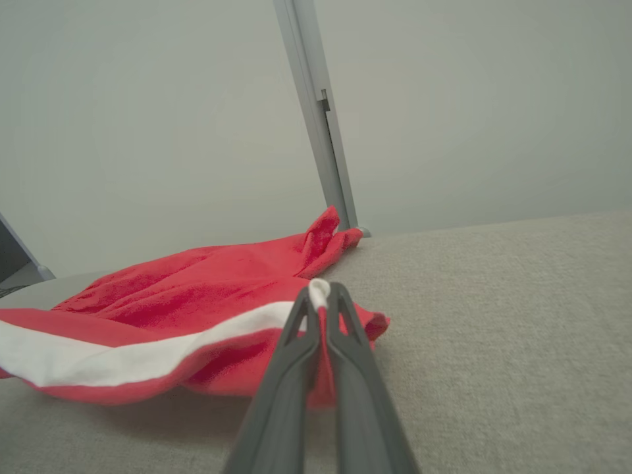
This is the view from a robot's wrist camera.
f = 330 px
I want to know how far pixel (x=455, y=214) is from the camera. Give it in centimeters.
Approximately 61.0 cm.
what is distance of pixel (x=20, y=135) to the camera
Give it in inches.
30.7 in from the camera.
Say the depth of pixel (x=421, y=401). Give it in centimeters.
About 16.5 cm.
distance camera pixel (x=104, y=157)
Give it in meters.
Maybe 0.760 m.
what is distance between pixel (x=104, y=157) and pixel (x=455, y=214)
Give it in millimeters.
approx 777 mm
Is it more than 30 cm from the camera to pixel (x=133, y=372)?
no
